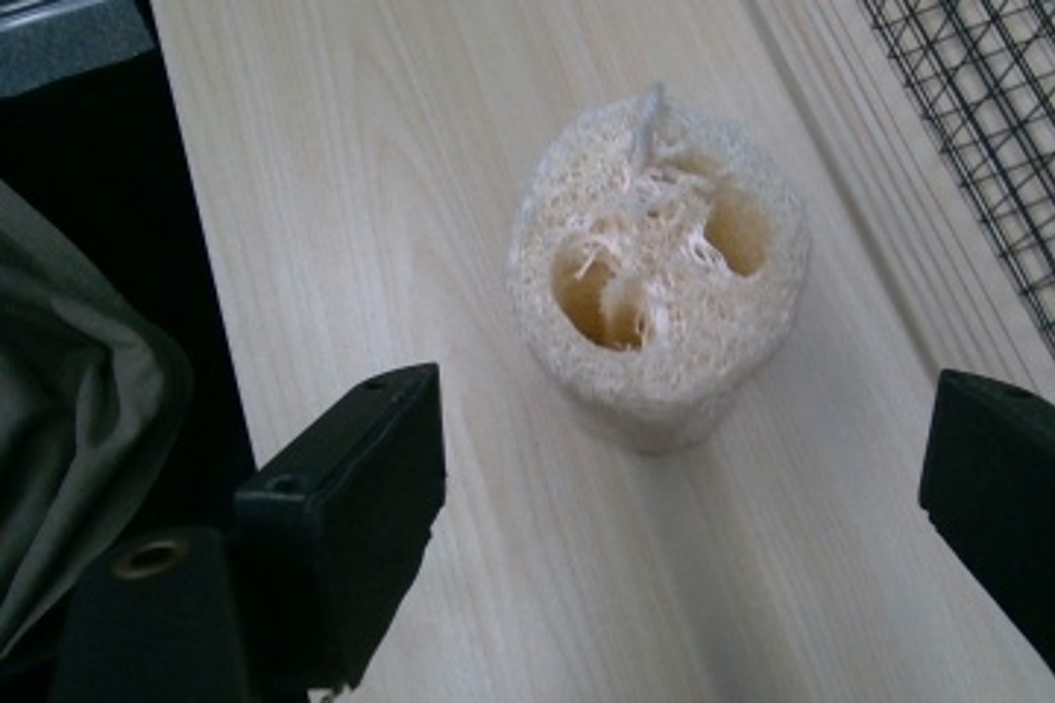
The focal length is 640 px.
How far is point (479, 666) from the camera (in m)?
0.184
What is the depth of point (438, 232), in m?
0.216
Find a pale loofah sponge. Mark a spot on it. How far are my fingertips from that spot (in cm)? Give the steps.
Where the fingertips would meet: at (670, 388), depth ≈ 11.2 cm
Pale loofah sponge: at (657, 256), depth ≈ 12.7 cm
Forward = object depth - fingertip depth = 12.7 - 11.2 = 1.5 cm
Right of the fingertips ≈ -0.1 cm
Down from the fingertips ≈ -2.5 cm
Straight-line distance = √(forward² + right² + down²) = √(1.5² + (-0.1)² + (-2.5)²) = 2.9 cm
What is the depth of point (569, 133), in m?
0.128
